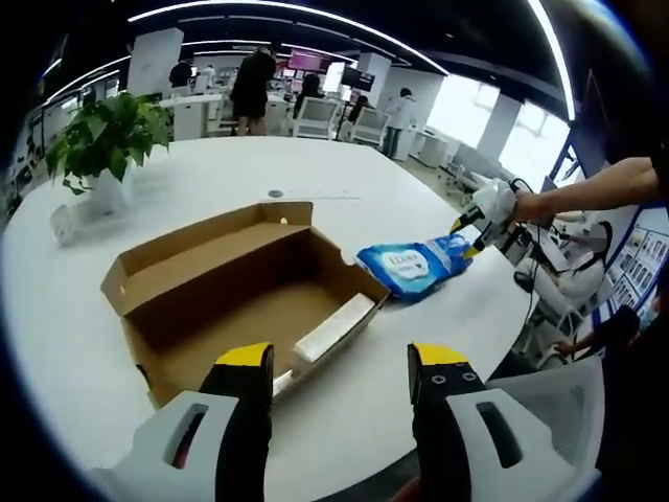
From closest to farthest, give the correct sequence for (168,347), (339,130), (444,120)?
(168,347) < (339,130) < (444,120)

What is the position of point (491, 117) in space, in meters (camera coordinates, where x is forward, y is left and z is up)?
(3.436, -3.323, 2.931)

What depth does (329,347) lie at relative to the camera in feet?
0.716

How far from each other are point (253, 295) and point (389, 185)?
2.134 feet

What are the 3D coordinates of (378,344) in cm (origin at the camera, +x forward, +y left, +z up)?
(30.6, -5.4, -14.3)

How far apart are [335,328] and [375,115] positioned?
3.276 m

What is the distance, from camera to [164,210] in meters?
0.384

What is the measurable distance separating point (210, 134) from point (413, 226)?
320.8cm

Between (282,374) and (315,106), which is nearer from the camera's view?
(282,374)

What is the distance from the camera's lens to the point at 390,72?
5313 mm

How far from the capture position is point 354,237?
0.485 m

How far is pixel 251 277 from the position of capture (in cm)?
28.3

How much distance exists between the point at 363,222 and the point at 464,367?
1.573 ft

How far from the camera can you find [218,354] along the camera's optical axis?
227 mm

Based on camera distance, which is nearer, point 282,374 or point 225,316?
point 282,374

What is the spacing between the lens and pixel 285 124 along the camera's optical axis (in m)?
2.559

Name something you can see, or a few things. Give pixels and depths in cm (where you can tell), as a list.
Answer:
- round white desk [209, 172]: 55.5 cm
- potted plant [105, 141]
- brown cardboard shoe box [235, 288]: 26.9 cm
- blue wipes pack [410, 269]: 39.7 cm

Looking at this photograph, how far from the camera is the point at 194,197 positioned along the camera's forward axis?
0.448 metres
